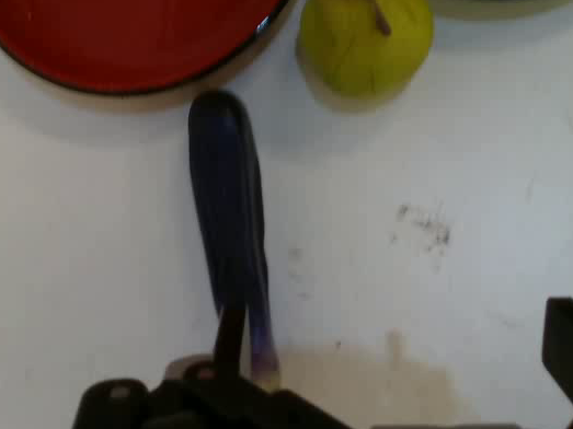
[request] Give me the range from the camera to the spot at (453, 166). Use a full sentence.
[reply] The distance between the lens and the spot at (453, 166) is 16.2 inches.
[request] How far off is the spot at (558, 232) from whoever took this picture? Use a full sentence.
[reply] The spot at (558, 232) is at a depth of 15.6 inches.
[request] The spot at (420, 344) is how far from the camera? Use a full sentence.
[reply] The spot at (420, 344) has a depth from the camera of 15.8 inches.
